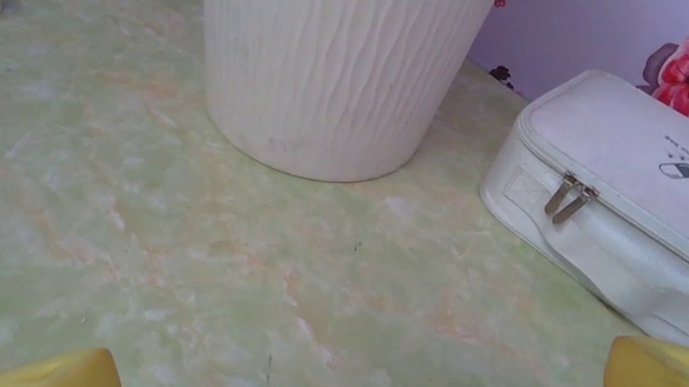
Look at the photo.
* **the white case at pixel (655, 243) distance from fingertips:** 13.2 inches
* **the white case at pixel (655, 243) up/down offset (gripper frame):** down 4.7 inches
